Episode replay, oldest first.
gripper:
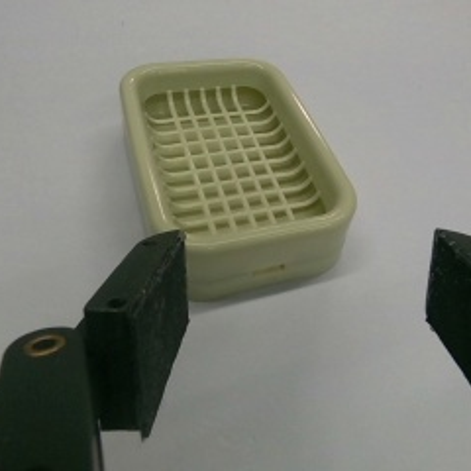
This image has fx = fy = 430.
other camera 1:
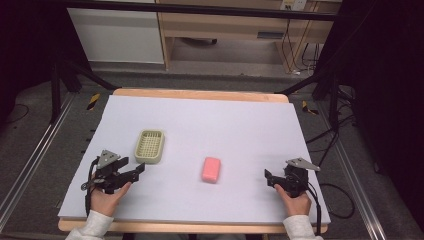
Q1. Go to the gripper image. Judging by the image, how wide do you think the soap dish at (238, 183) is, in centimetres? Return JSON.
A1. {"estimate_cm": 8.5}

